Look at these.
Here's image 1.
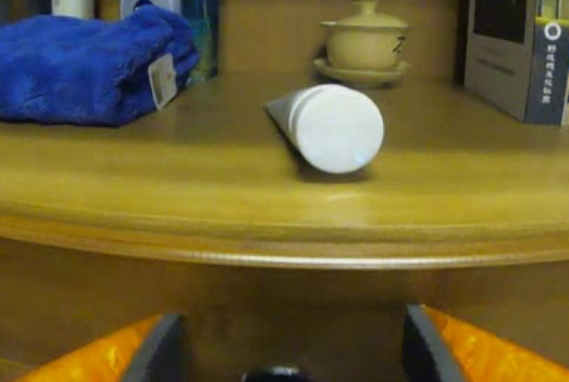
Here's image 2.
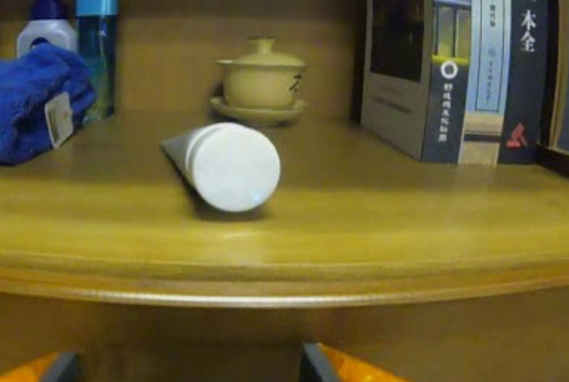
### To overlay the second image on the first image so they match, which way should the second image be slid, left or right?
right

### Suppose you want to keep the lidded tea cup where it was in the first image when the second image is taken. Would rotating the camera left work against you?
no

